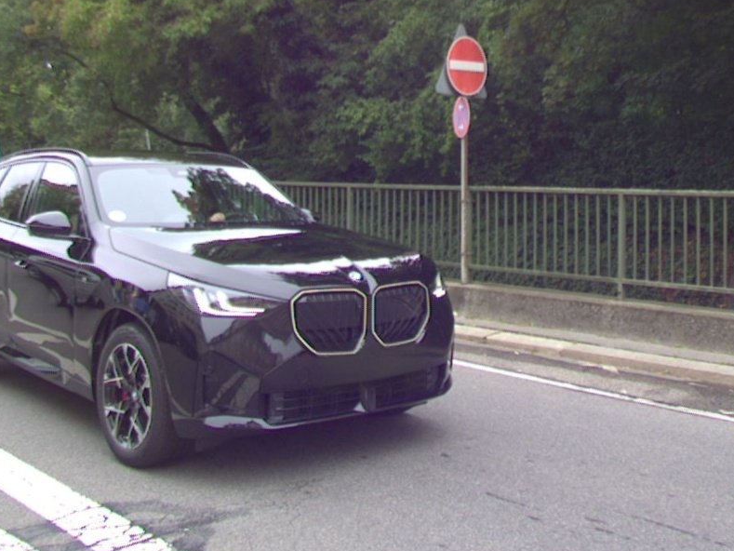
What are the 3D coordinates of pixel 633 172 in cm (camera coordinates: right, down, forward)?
(442, -165, 1513)

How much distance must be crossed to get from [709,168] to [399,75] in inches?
256

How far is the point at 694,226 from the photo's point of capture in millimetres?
14635

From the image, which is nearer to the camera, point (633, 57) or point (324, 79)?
point (633, 57)

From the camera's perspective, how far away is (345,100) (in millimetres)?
19073

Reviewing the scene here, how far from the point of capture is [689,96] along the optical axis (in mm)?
13845

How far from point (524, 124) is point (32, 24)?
1560cm

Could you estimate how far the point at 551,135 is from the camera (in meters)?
15.6

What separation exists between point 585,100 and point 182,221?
32.7ft

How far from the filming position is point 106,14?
54.7 ft

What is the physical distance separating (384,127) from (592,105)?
5.18m

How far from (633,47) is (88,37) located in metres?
9.73

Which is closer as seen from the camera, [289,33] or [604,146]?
[604,146]

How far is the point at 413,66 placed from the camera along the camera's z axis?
54.2 ft

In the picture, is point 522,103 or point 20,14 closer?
point 522,103

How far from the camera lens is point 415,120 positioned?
17393mm

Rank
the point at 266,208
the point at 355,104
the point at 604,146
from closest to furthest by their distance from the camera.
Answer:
the point at 266,208, the point at 604,146, the point at 355,104

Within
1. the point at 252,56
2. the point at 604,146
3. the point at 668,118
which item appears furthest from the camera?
the point at 252,56

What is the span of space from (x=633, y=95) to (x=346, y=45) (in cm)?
655

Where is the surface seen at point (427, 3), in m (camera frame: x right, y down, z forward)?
(1.08, -4.67, 15.95)

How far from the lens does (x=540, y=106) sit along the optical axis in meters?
15.7

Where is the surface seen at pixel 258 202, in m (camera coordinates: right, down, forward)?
(-0.77, -0.51, 6.68)

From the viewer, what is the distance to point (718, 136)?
1452 centimetres
